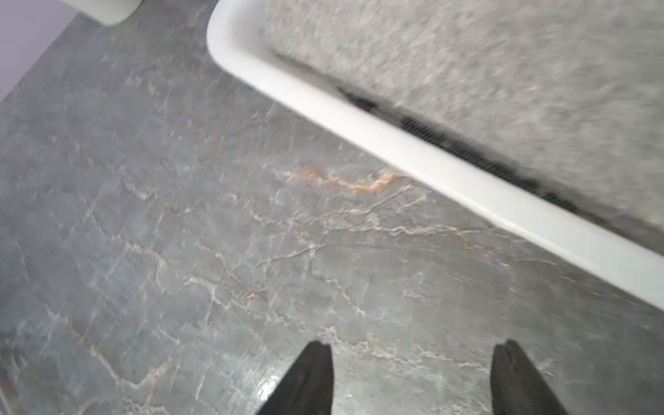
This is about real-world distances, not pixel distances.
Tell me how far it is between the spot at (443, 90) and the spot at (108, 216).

about 326 millimeters

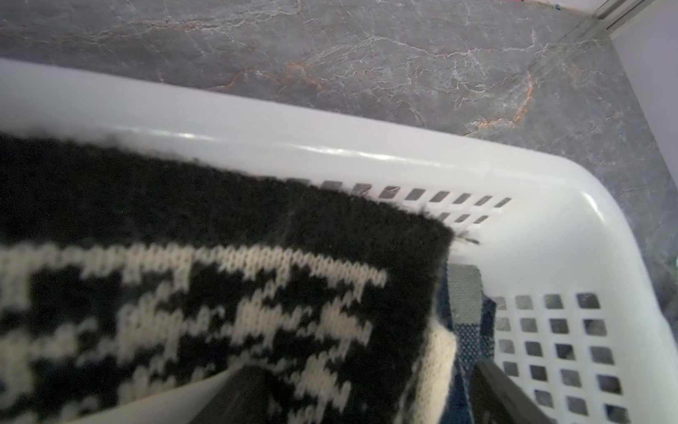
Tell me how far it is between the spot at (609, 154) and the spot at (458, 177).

about 342 millimeters

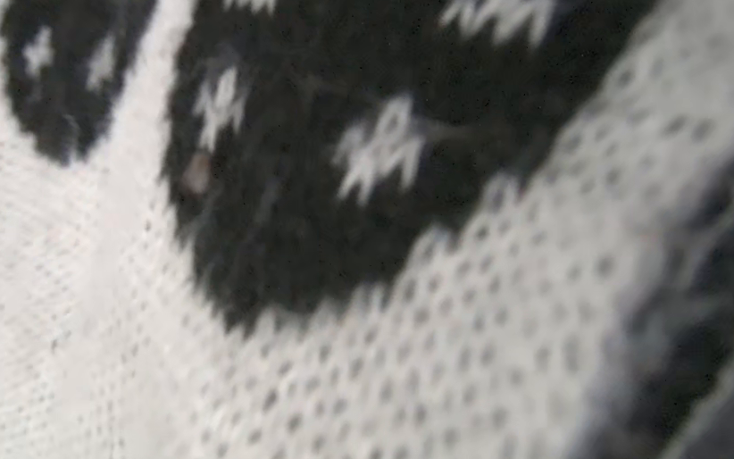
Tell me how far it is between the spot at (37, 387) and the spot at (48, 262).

about 26 millimeters

